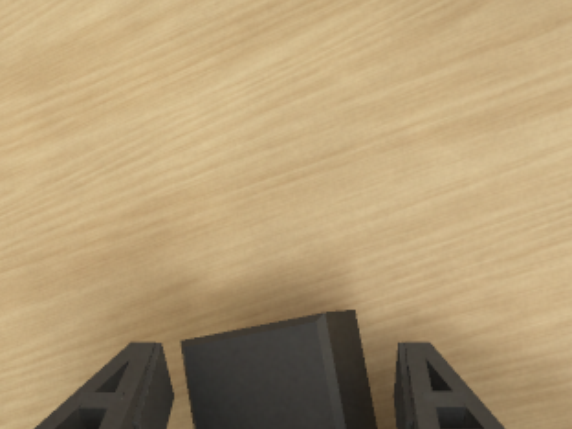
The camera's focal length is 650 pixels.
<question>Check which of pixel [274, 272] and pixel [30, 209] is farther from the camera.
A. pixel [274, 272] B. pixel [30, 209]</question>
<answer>B</answer>
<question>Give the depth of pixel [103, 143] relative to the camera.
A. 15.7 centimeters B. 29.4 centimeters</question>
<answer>A</answer>
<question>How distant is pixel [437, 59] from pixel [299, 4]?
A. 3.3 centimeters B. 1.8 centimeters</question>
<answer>A</answer>
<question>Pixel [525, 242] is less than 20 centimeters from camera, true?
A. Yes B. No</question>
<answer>A</answer>
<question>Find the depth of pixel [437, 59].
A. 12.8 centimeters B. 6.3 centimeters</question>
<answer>A</answer>
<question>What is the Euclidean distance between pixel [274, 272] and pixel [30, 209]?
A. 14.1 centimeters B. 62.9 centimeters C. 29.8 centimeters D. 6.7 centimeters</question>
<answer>D</answer>
